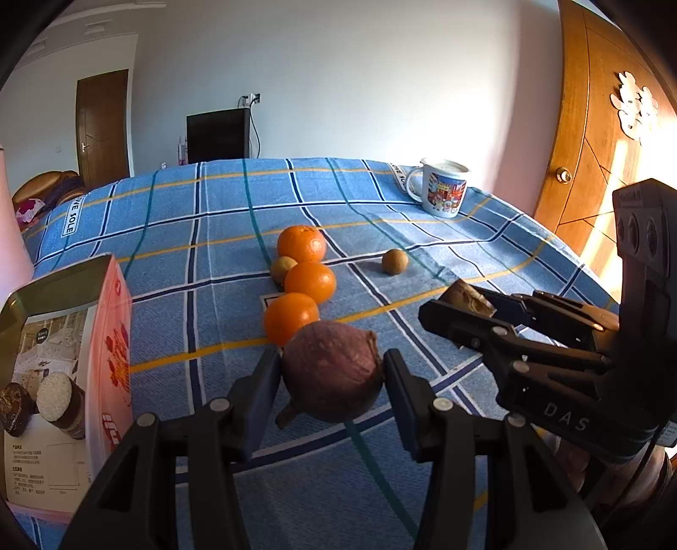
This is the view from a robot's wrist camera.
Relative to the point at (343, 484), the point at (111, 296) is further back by 1.2 inches.
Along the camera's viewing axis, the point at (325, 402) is 3.8 inches out.
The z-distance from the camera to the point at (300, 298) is 6.5 inches.
